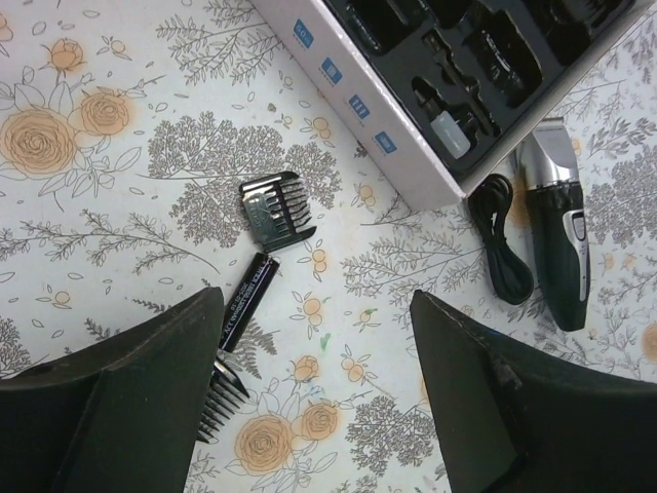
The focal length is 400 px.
Which is nearer in depth, the surface at (160,296) or the surface at (108,423)?
It looks like the surface at (108,423) is nearer.

What distance is there between the surface at (397,60) and the surface at (455,114)?
~2.1 inches

Say the depth of the surface at (237,34).
Somewhere near 10.8 inches.

How far away does the surface at (296,406) sit from the point where this was shot?
The depth is 11.1 inches.

What's the distance to the surface at (455,114) from the camera position?
Looks like 10.7 inches.

